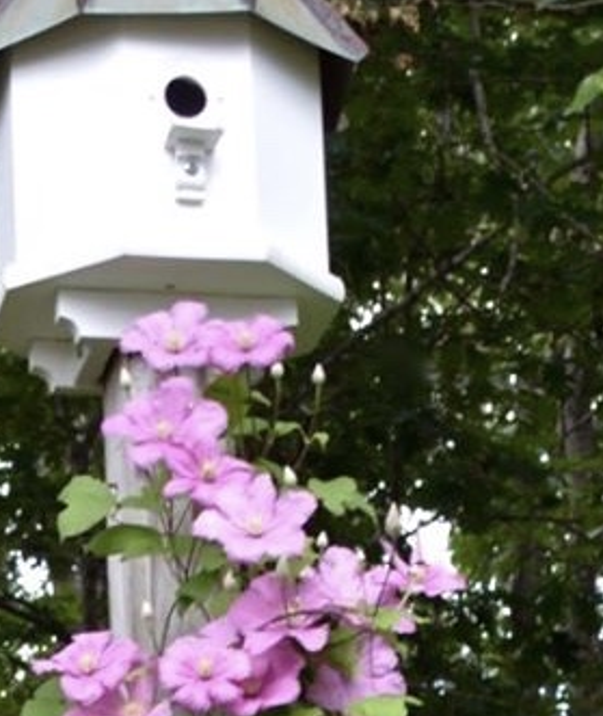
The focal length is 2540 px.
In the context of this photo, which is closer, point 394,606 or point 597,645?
point 394,606

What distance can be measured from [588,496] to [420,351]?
3.04 metres

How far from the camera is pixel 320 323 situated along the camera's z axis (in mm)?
3121

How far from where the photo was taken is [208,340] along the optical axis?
8.93 feet

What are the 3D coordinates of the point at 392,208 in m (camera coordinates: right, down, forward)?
(0.25, -0.41, 6.98)

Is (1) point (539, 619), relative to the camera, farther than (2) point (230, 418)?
Yes

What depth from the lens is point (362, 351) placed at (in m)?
7.03

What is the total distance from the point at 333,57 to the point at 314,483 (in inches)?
32.3

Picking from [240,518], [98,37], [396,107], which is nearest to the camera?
[240,518]

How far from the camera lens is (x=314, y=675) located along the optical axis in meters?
2.58

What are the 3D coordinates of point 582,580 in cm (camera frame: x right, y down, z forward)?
(123, 98, 1119)

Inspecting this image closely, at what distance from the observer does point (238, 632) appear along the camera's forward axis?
2.55 metres

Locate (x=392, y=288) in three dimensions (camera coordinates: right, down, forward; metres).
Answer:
(0.29, -0.22, 8.27)

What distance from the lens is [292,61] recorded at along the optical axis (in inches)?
128

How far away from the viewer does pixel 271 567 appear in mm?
2632

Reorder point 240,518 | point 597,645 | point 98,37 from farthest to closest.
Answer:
point 597,645, point 98,37, point 240,518

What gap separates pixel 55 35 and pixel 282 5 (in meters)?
0.29

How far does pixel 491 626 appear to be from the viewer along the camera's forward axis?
759 centimetres

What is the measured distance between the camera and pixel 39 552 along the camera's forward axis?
9091mm

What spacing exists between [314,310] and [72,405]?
522cm

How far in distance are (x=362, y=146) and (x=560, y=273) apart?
26.0 inches

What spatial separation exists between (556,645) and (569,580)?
9.34 ft
